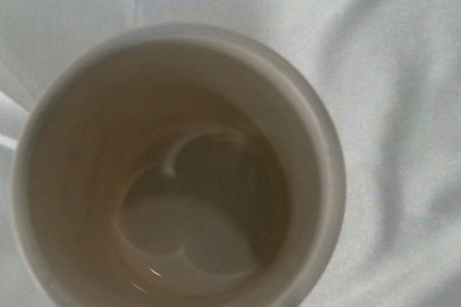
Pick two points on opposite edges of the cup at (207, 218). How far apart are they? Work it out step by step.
Real span ≈ 10.5 cm
Edges: (63, 74), (295, 306)
Span in pixels = sqrt((295 - 63)^2 + (306 - 74)^2) = 328 px
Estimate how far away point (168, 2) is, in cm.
21.5
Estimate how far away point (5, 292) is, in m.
0.193
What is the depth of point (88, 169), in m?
0.156
